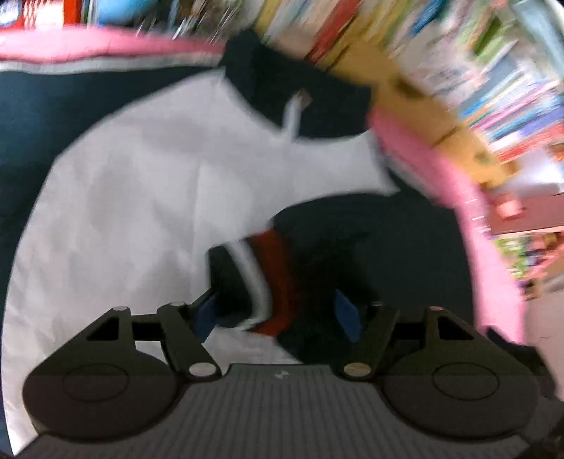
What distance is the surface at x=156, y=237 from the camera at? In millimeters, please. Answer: Maybe 165 mm.
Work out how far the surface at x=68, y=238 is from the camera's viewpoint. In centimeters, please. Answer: Its depth is about 13.6 cm.
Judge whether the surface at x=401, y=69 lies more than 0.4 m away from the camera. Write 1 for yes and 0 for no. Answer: 0
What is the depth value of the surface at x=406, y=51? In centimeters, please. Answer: It's 26.7 cm away.
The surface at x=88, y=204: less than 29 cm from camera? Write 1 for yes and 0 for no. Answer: 1
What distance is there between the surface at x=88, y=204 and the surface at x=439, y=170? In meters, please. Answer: It's about 0.489 m.
